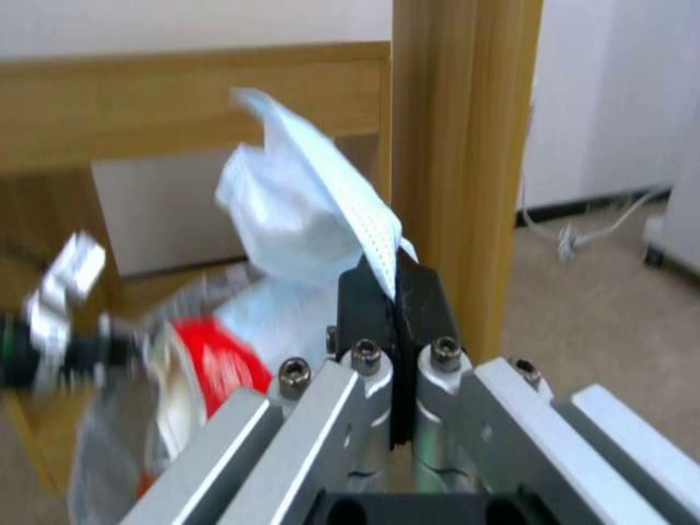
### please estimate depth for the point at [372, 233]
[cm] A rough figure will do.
13

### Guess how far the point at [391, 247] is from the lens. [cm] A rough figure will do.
13

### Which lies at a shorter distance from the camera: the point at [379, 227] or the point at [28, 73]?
point at [379, 227]

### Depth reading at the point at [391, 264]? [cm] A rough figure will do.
12

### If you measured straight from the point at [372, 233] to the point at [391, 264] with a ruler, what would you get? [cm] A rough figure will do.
1

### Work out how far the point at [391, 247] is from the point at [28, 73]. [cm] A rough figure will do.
44

